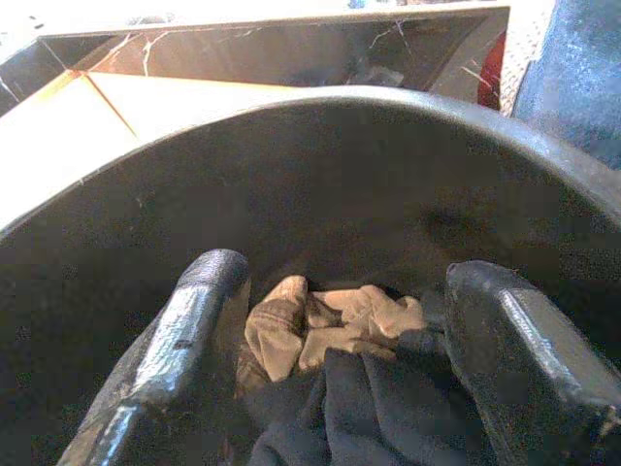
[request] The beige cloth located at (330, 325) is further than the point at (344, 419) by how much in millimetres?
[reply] about 100 mm
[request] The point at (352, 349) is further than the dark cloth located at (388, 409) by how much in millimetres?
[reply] about 73 mm
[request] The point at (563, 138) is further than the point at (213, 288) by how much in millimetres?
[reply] about 201 mm
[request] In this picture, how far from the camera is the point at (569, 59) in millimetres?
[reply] about 250 mm
